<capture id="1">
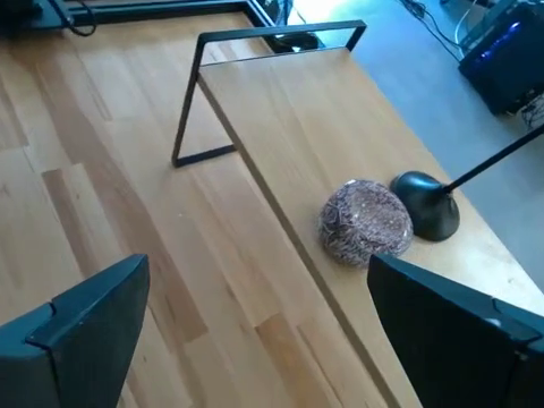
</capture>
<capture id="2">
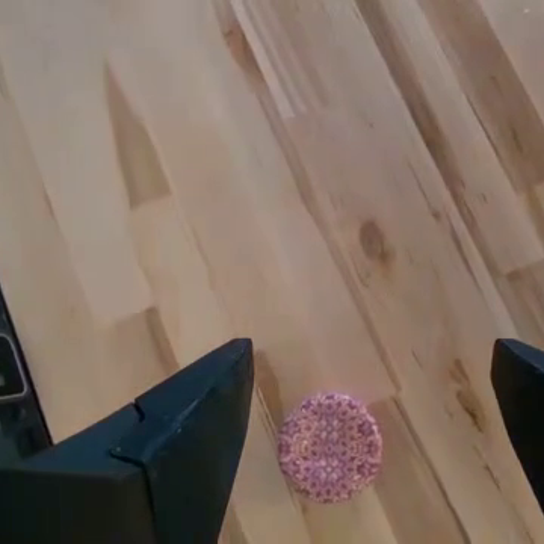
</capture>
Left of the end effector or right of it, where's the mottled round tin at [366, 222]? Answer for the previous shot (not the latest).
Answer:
Right
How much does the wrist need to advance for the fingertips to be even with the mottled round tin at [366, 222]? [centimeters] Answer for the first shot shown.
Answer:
~13.4 cm
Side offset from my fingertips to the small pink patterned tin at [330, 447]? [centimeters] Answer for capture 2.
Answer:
Left: 1.4 cm
